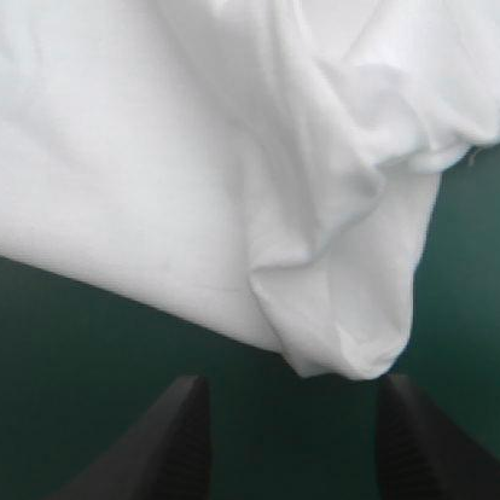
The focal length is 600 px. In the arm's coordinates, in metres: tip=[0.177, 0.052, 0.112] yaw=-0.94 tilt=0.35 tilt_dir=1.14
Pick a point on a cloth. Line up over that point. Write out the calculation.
Cloth: pixel (227, 163)
Where the gripper would land: (308, 378)
Error right in the picture: about -0.021 m
Error up in the picture: about 0.055 m
Picture right, in the arm's axes = (cos(yaw), sin(yaw)) = (cos(-0.94), sin(-0.94)) = (0.590, -0.808)
Picture up, in the arm's axes = (-sin(yaw), cos(yaw)) = (0.808, 0.590)
Move = error right * picture right + error up * picture up = -0.021 * (0.590, -0.808) + 0.055 * (0.808, 0.590) = (0.032, 0.049) m
New position = tip + move = (0.177, 0.052) + (0.032, 0.049) = (0.209, 0.101) m
Length of the move = sqrt(0.032^2 + 0.049^2) = 0.059 m
Already lined up (within 0.02 m)? 0.059 >= 0.02, so no
